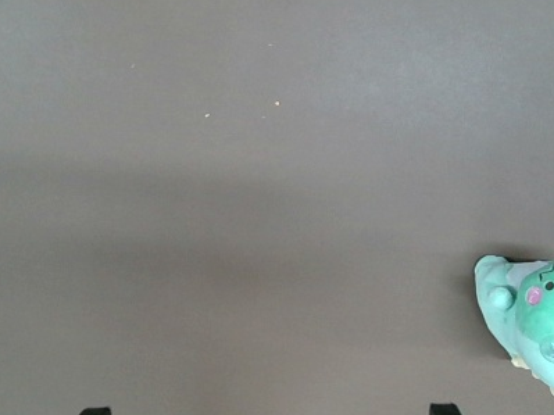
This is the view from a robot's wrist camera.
distance camera the surface at <17, 211>
Roughly is fine.
Answer:
659 mm
Could you estimate how far the surface at <547, 182> is from the camera? Roughly is fine.
Answer:
588 mm
What's the camera's distance to the surface at <185, 107>? Roughly is fine.
Answer:
617 mm
Please tell me the depth of the surface at <483, 217> as seen from the camera. Roughly is fine.
Answer:
602 mm
Find the depth of the surface at <468, 118>. Roughly is fine.
Answer:
586 mm
What's the distance from my viewpoint to the surface at <270, 329>? Roughly is fine.
Answer:
652 mm
Tell me the distance from the viewpoint to the surface at <371, 288>. Roughly is fine.
Answer:
630 mm
